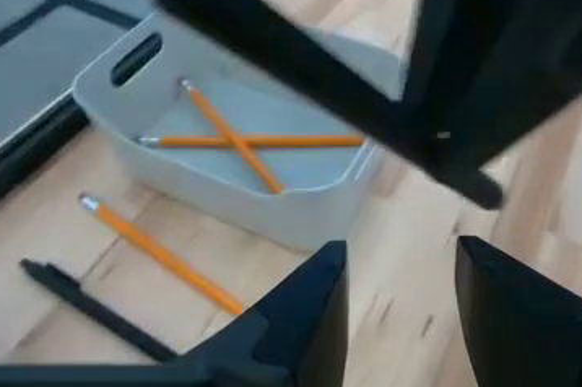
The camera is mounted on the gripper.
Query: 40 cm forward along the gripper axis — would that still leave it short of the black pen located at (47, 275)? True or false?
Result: False
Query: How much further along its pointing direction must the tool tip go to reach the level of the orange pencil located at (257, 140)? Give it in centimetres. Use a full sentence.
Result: The forward offset of the orange pencil located at (257, 140) from the gripper's fingertips along the approach axis is 29.5 cm.
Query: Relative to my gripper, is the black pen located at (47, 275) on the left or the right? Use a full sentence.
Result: To line up with the black pen located at (47, 275), the gripper must shift left.
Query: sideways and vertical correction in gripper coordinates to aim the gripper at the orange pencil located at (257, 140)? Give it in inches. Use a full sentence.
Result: To center the orange pencil located at (257, 140) on the tool axis, the gripper moves 3.3 in to the left and 2.5 in down.
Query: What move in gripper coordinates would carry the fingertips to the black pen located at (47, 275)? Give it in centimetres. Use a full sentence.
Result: Using the gripper's own axes, the move from the fingertips to the black pen located at (47, 275) is 20.4 cm to the left, 12.2 cm down and 19.3 cm forward.
